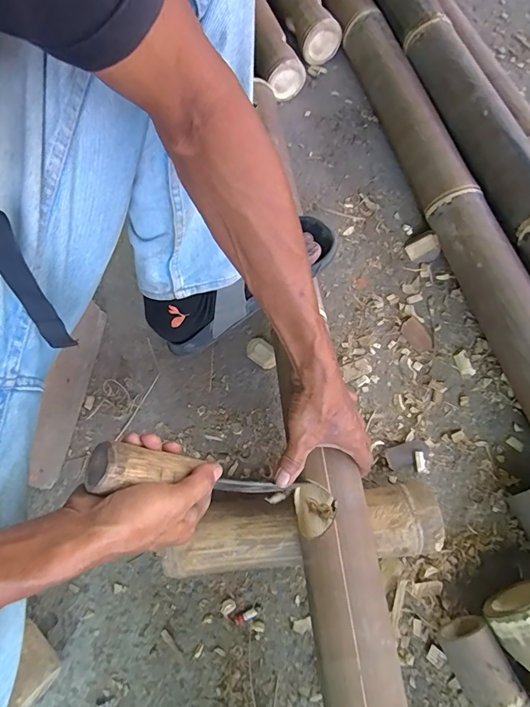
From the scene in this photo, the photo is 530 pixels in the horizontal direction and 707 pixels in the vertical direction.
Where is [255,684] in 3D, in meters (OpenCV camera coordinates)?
(-0.012, 0.396, 0.496)

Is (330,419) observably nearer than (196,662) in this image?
Yes

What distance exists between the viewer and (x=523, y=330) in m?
0.56

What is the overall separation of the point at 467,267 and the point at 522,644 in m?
0.47

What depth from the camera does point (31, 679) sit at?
18.29 inches

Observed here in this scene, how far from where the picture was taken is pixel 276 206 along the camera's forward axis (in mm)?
319

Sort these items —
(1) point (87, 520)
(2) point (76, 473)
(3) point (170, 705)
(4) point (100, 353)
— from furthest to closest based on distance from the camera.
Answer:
(4) point (100, 353) > (2) point (76, 473) > (3) point (170, 705) > (1) point (87, 520)

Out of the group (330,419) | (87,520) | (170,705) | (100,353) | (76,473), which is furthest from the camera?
(100,353)

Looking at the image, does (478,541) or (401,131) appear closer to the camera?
(478,541)

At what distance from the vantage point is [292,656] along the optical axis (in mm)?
507

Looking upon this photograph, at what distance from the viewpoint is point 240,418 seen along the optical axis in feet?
2.02

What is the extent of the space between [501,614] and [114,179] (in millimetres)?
592

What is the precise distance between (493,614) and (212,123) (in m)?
0.57

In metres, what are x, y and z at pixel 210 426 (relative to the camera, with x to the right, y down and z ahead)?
(-0.081, 0.108, 0.614)

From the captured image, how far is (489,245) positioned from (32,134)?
587 millimetres

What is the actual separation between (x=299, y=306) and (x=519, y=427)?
0.43 m

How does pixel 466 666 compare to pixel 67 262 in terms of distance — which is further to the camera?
pixel 466 666

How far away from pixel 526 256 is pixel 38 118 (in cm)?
62.9

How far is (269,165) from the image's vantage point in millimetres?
304

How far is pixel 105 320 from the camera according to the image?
0.69 m

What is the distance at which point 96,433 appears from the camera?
2.061 feet

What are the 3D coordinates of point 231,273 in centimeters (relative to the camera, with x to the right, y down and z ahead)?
(-4.1, -9.7, 50.4)

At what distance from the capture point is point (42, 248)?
0.33m
